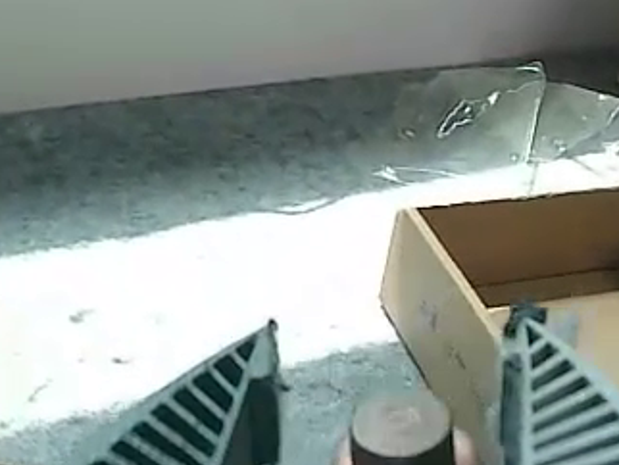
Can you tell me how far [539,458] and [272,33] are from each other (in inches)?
18.18

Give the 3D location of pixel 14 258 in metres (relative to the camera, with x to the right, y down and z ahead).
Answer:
(-0.127, 0.011, 0.377)

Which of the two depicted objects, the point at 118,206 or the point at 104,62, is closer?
the point at 118,206

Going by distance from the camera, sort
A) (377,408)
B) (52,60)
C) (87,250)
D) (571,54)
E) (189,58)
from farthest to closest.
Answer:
1. (571,54)
2. (189,58)
3. (52,60)
4. (87,250)
5. (377,408)

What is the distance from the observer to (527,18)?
23.94 inches

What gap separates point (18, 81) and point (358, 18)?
0.21 metres

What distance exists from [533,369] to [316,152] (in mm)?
384

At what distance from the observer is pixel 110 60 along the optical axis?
1.604 feet

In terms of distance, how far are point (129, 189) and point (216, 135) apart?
0.237ft

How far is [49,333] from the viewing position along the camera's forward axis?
0.34 metres

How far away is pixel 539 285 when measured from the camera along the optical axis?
1.318 ft

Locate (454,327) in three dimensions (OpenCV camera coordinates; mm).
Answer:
(53, 35, 314)

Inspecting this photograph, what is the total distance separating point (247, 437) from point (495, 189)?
0.37m

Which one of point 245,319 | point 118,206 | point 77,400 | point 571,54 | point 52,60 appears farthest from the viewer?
point 571,54

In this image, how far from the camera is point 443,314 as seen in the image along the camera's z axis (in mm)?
321

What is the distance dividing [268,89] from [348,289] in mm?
197

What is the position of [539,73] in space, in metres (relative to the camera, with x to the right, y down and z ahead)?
(0.135, -0.093, 0.505)

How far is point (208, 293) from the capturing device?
1.222ft

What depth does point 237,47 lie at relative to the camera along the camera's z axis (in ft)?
1.70

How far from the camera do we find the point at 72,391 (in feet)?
1.04

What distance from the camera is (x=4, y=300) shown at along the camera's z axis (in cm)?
35.5

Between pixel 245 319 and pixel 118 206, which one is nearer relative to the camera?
pixel 245 319

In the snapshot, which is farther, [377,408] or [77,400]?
[77,400]
